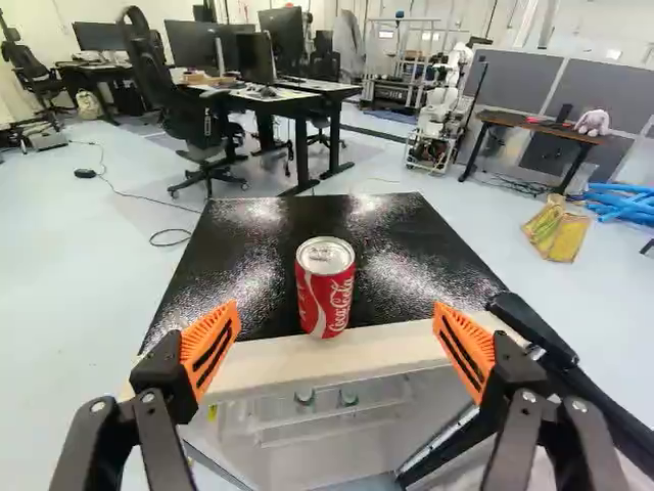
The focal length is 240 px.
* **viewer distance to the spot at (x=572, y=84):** 2.28 m
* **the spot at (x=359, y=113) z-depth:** 5.25 m
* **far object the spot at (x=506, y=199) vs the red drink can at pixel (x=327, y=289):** the spot at (x=506, y=199)
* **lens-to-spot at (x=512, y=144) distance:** 2.69 m
